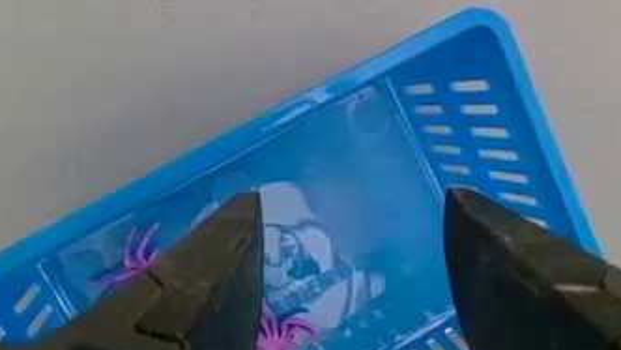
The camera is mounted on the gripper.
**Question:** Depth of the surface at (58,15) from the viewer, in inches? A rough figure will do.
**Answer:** around 7 inches

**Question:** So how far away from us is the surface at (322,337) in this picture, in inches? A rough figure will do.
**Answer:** around 8 inches

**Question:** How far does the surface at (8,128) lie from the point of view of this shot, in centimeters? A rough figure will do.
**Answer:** around 17 centimeters

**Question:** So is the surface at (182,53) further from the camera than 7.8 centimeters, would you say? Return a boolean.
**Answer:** true

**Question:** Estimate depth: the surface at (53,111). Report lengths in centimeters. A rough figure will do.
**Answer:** around 18 centimeters

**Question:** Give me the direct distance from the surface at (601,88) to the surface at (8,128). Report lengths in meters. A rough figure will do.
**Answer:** around 0.20 meters

